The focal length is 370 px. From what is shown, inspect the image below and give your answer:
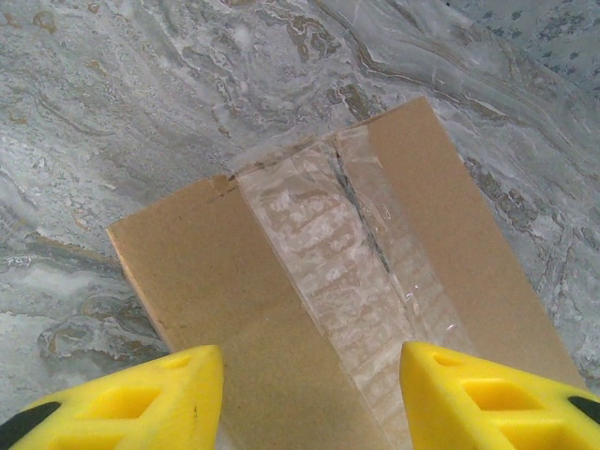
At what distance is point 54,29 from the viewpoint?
252mm

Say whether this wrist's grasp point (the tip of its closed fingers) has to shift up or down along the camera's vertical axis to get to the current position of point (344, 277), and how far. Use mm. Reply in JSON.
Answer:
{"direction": "up", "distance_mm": 19}

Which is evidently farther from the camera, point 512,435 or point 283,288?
point 283,288

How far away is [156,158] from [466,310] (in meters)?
0.225

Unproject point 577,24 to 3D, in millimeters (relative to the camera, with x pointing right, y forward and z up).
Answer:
(344, 460, 254)

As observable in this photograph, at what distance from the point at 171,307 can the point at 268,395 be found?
3.7cm

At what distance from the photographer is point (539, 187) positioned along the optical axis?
44.1cm

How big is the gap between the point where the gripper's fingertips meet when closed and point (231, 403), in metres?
0.027

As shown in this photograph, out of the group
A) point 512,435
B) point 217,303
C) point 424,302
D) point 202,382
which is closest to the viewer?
point 512,435

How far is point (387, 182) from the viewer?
0.132m

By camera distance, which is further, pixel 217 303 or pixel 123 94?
pixel 123 94

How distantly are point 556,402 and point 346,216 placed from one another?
74mm

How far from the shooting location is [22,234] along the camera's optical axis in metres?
0.223

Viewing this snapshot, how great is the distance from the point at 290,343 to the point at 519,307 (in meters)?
0.102

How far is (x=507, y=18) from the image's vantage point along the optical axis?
468mm

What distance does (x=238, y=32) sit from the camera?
12.25 inches

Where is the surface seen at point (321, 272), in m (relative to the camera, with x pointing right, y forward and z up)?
(0.005, 0.114, -0.014)

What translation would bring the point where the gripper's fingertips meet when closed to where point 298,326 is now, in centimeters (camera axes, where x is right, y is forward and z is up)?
(-0.3, 1.6, 0.5)

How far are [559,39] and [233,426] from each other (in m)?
0.607

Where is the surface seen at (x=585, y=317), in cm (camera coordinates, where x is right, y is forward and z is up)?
(33.3, 43.1, -10.9)

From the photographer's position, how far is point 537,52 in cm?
50.8

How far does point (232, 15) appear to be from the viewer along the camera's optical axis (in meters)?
0.311

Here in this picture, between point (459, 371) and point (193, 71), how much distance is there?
0.946 ft

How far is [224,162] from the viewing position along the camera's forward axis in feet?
0.935

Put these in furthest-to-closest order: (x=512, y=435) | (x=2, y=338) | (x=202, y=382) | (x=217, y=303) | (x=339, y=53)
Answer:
1. (x=339, y=53)
2. (x=2, y=338)
3. (x=217, y=303)
4. (x=202, y=382)
5. (x=512, y=435)

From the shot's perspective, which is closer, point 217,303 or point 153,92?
point 217,303

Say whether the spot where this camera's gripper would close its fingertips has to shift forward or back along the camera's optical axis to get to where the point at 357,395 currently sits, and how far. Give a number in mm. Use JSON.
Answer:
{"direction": "forward", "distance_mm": 20}
